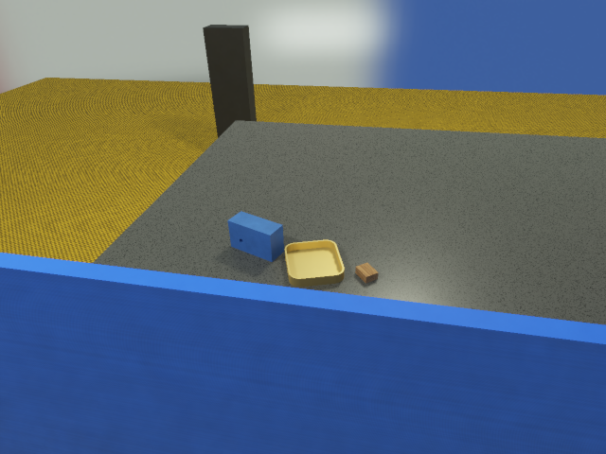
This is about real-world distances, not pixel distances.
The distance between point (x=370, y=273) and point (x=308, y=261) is 14.4 cm.
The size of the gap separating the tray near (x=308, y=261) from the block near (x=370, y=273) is 2.6 cm.
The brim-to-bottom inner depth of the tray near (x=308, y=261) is 1.8 cm.
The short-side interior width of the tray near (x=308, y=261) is 10.9 cm.
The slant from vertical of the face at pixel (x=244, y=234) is 1 degree.
